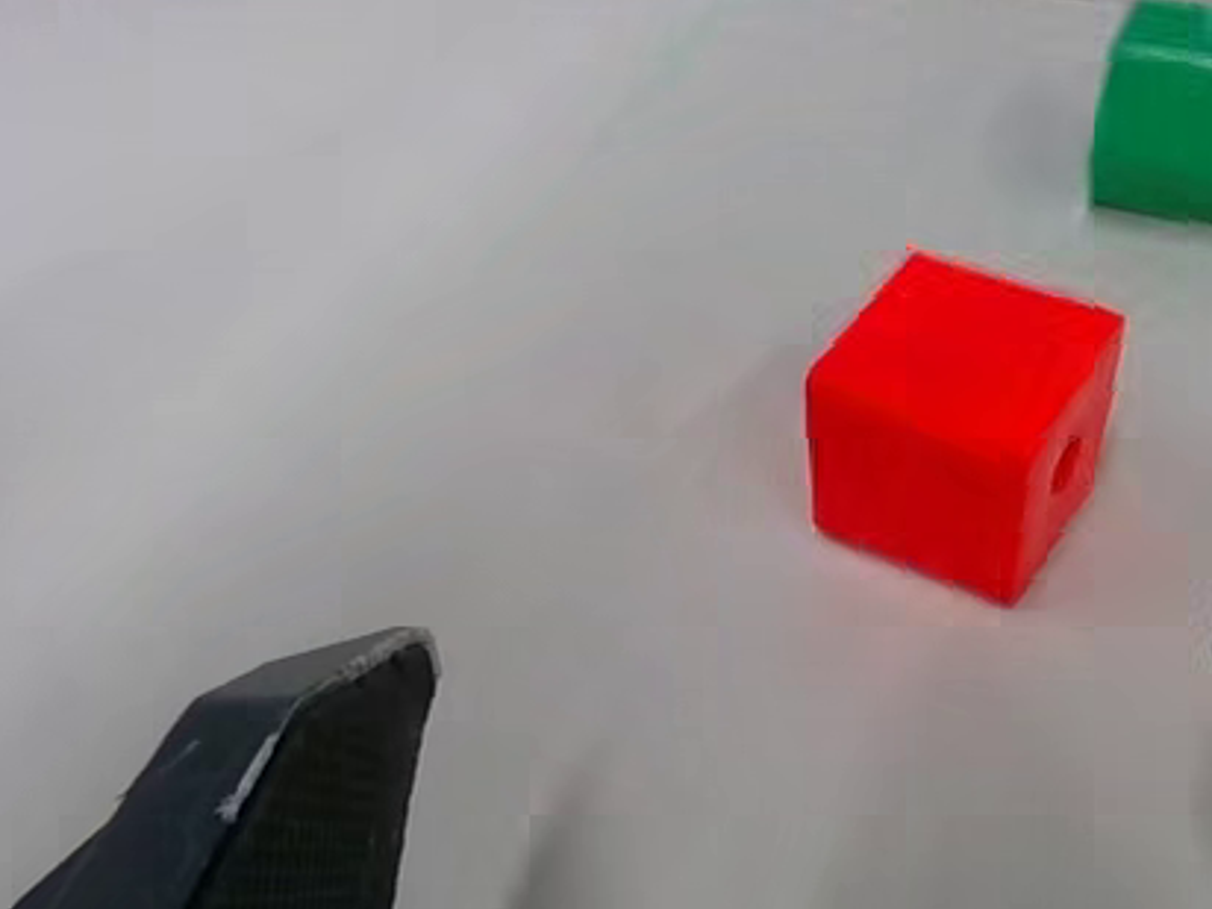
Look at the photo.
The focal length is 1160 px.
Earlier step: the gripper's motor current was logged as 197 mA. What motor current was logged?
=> 197 mA
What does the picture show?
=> A wrist-camera view shows a red block and part of a green object on a pale surface, with a dark gripper finger in the corner.
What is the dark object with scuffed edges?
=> It is a finger of the gripper.
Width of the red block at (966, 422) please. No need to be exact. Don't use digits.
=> four centimetres
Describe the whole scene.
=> A bright red block with a round hole in one side sits on a plain, pale grey surface. Part of a green object shows at the upper right edge. A dark, worn gripper finger reaches in from the lower left.
